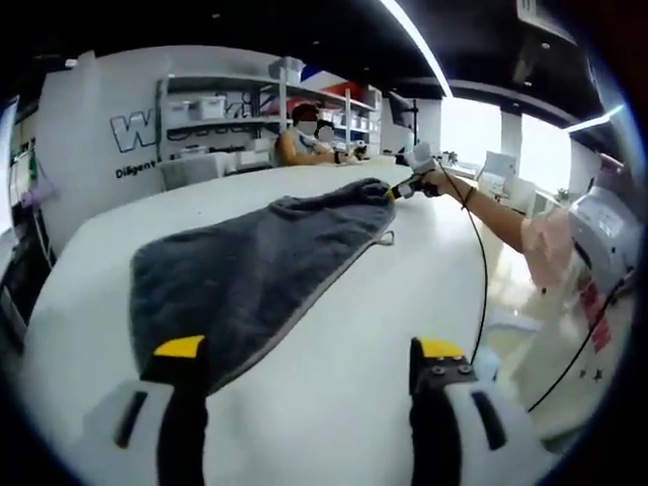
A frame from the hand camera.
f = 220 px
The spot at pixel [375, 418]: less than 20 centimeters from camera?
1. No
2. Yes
2
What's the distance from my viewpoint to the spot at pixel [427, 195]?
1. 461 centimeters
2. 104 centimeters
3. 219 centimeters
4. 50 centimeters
4
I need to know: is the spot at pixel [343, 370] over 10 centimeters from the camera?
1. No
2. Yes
2
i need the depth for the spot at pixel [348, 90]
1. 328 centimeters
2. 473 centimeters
1
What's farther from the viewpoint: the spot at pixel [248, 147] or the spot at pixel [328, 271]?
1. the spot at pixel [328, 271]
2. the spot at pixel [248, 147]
2
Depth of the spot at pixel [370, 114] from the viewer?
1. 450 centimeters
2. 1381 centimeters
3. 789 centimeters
1
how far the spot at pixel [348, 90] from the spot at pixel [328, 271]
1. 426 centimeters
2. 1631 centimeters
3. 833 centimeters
1
